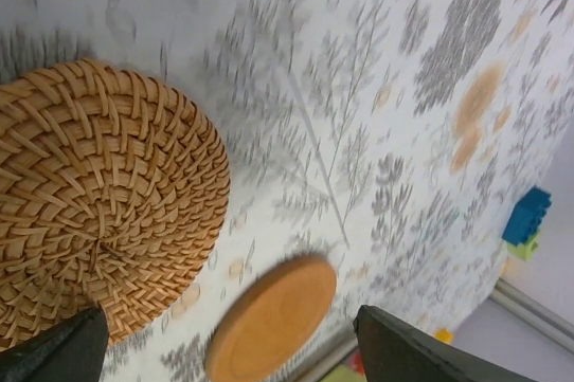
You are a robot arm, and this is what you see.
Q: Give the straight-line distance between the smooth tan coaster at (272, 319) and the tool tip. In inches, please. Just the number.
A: 3.6
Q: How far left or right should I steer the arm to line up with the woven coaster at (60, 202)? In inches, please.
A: 1.7 to the left
